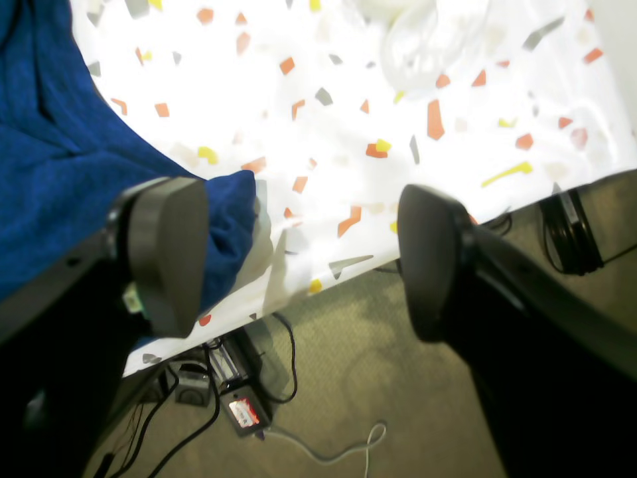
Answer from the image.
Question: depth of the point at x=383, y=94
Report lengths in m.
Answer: It's roughly 0.197 m from the lens.

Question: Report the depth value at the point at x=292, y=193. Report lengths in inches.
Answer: Somewhere near 8.0 in.

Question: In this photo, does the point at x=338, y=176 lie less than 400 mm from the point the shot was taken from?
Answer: yes

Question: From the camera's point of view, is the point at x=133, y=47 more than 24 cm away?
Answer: no

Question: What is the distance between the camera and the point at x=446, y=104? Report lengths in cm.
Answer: It's 19.9 cm away.

